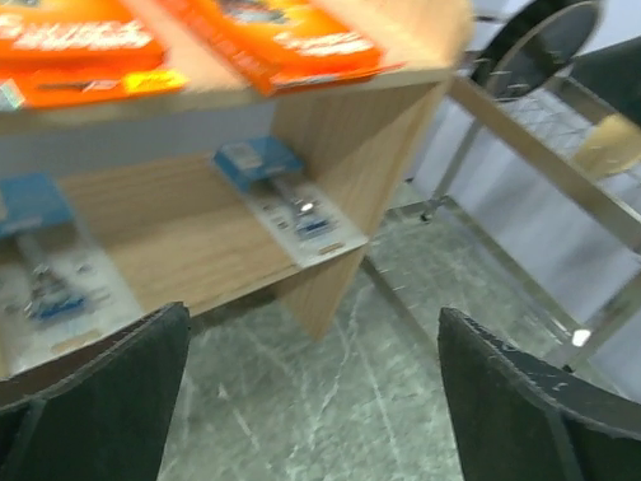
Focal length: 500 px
How far is the surface at (332,434) to the surface at (234,69)? No need to be exact.
Answer:
Around 48 centimetres.
Guess how far the surface at (487,376) is from the lens. No need to be exact.
Answer:
Around 10 centimetres.
For this image, determine the depth of the surface at (574,335). No need to be exact.
Answer:
Around 58 centimetres.
What distance is there between the surface at (174,169) and the surface at (487,376)? No need to be exact.
Answer:
Around 52 centimetres.
